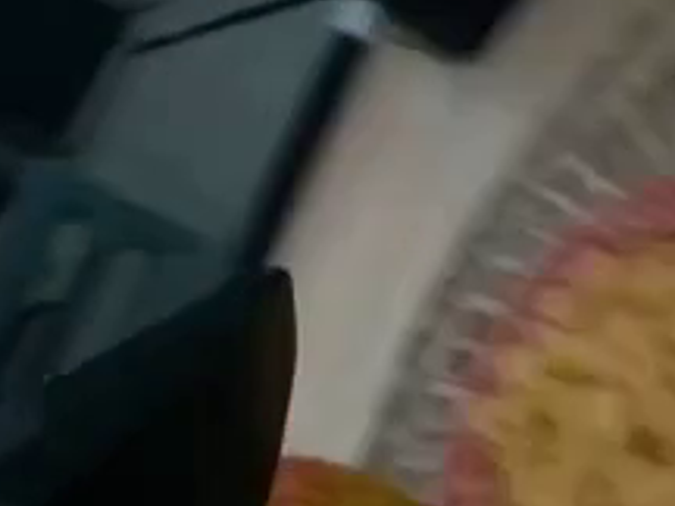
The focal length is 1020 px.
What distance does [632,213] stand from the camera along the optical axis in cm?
24.2

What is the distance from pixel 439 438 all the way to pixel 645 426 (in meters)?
0.159

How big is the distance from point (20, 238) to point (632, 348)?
3.317m

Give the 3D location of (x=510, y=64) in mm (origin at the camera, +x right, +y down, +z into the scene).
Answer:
(79, -86, 448)

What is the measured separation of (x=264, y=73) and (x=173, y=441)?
11.047ft

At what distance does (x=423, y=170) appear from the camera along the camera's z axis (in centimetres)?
47.3

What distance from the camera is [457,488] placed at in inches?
10.23

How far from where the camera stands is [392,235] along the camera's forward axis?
468 mm

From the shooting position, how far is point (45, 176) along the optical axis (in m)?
3.408

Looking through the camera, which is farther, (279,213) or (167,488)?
(279,213)

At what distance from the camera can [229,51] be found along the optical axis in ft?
12.332

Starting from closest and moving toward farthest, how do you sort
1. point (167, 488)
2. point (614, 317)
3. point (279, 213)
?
point (167, 488) → point (614, 317) → point (279, 213)

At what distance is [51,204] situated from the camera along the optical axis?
3.402 m

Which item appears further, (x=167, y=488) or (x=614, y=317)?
(x=614, y=317)

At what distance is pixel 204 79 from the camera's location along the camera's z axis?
3.820 meters

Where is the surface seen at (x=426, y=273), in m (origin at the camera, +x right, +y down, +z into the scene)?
(0.039, 0.008, 0.431)

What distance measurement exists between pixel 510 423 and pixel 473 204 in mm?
181

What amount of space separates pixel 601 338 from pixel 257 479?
0.150 metres

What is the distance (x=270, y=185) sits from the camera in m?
0.581

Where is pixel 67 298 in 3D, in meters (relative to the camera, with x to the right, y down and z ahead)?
(-0.835, 0.132, 3.407)

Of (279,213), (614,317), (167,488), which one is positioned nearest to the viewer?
(167,488)
